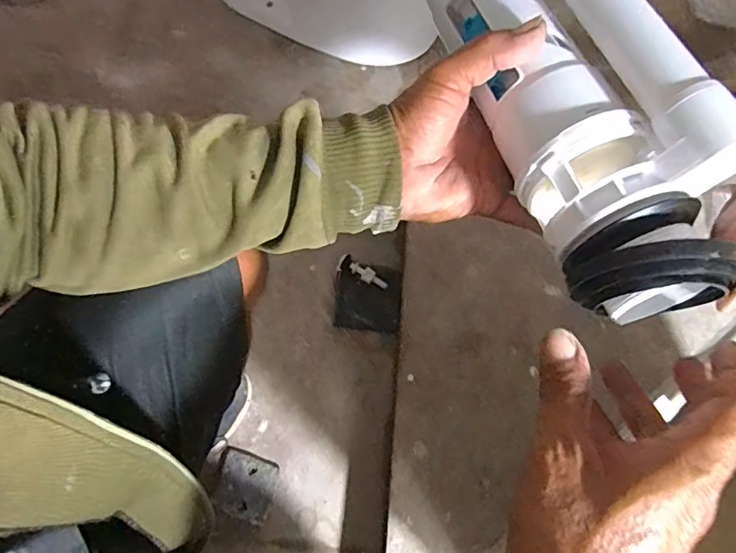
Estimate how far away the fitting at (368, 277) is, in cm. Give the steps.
Opposite edges: (349, 264), (388, 286)
True span: about 6.9 cm
Span in pixels = sqrt((388 - 349)^2 + (286 - 264)^2) = 45 px
Focal length: about 500 px
Depth = focal length * true span / span in pixels = 500 * 6.9 / 45 = 76.7 cm
